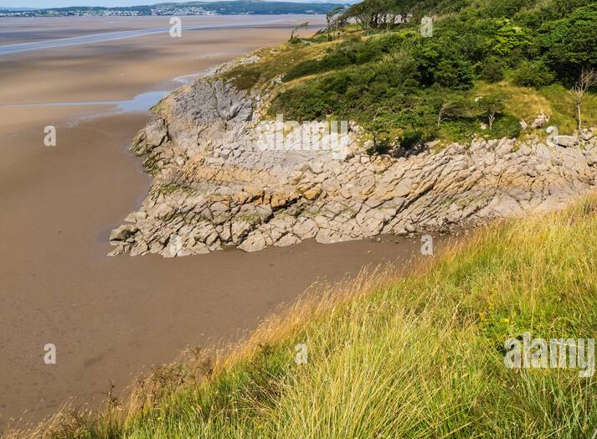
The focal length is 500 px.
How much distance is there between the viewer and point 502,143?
53.4 feet

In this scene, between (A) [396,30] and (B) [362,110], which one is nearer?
(B) [362,110]

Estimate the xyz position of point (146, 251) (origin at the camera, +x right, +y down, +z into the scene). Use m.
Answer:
(-4.16, 0.84, 13.80)

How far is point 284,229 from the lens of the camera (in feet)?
47.9

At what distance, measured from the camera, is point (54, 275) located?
12.7 m

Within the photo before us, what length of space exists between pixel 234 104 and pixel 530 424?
2057 cm

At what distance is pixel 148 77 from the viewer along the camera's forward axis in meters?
40.3

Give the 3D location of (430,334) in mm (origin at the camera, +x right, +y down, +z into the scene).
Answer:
(1223, 1048, 4725)

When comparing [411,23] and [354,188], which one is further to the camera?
[411,23]

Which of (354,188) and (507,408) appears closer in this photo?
(507,408)

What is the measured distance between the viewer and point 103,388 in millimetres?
9195

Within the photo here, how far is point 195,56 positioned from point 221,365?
49044 millimetres

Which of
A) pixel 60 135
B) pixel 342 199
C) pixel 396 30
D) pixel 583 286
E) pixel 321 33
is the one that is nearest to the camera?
pixel 583 286

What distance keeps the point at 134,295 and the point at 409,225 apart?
7909 mm

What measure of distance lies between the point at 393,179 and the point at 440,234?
2266 millimetres

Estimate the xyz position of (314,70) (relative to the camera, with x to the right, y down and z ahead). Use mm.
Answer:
(763, -7184, 23494)

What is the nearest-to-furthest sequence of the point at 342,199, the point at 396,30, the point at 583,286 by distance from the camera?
the point at 583,286 → the point at 342,199 → the point at 396,30

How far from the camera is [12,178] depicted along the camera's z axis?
19.0 m

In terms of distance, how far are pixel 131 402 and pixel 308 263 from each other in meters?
7.55

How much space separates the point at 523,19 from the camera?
75.6 ft

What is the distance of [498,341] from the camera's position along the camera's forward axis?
4638 millimetres

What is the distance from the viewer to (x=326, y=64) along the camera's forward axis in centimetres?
2357

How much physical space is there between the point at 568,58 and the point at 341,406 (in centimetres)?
1934
